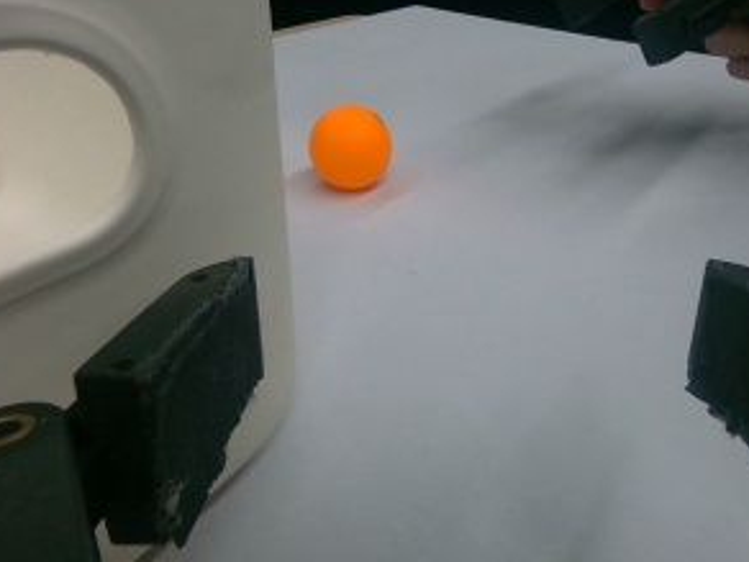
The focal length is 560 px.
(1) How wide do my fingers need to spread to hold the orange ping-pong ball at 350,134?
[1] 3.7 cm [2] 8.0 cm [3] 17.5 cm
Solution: 1
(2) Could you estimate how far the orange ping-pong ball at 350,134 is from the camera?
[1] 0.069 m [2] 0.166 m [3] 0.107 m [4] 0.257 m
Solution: 4
